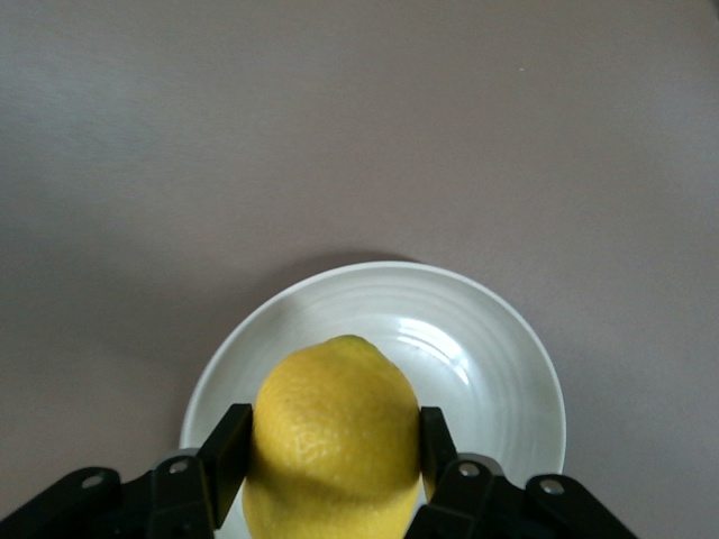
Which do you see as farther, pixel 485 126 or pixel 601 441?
pixel 601 441

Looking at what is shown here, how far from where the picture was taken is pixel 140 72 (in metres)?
0.209

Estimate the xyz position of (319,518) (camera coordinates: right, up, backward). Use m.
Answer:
(-0.013, -0.073, -0.129)

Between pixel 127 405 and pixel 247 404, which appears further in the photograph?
pixel 127 405

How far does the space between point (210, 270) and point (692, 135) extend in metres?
0.291

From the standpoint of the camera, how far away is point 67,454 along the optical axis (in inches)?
8.60

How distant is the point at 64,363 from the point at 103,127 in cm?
11.8

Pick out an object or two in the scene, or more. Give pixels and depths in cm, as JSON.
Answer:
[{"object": "beige plate", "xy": [482, 359], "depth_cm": 23.8}, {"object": "yellow lemon", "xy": [335, 432], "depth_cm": 13.3}]

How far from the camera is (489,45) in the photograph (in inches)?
9.29

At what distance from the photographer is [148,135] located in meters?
0.212

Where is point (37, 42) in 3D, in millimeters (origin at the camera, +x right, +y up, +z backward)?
(-151, 108, -201)

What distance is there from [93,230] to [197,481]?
158 millimetres

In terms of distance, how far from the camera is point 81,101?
0.677 ft

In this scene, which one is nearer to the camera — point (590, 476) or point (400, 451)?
point (400, 451)

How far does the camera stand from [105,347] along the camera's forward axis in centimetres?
21.7

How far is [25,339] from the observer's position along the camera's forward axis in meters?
0.211

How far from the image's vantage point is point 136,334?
8.63 inches

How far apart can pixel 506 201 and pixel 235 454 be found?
19.0 cm
